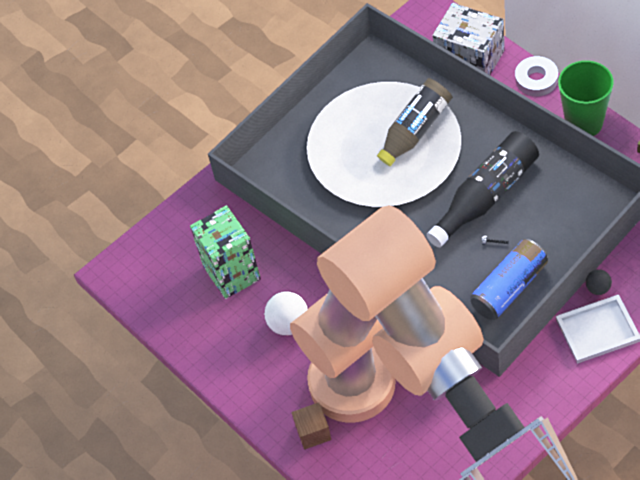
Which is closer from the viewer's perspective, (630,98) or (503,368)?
(503,368)

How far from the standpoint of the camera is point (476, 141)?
263.7 cm

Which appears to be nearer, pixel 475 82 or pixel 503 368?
pixel 503 368

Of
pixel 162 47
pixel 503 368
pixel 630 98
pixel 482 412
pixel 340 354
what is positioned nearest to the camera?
pixel 482 412

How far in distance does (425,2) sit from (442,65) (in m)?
0.18

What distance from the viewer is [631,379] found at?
3261 millimetres

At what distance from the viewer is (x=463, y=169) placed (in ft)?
8.56

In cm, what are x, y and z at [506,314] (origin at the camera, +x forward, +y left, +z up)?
(245.2, -28.7, -11.5)

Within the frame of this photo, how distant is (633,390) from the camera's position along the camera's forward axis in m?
3.25

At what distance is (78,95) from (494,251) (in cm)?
161.9

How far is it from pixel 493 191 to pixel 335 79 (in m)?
0.39

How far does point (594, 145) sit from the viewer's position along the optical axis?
2.53m

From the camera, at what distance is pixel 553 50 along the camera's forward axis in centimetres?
308.2

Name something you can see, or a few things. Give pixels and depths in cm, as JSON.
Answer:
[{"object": "box", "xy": [472, 36], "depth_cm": 265.6}, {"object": "tray", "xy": [598, 329], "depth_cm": 242.0}]

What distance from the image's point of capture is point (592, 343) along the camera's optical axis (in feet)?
7.90

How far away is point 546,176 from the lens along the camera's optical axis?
258.3 centimetres

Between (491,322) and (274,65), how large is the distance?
5.003 ft

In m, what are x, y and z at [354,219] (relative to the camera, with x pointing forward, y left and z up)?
(2.580, -0.056, 0.033)
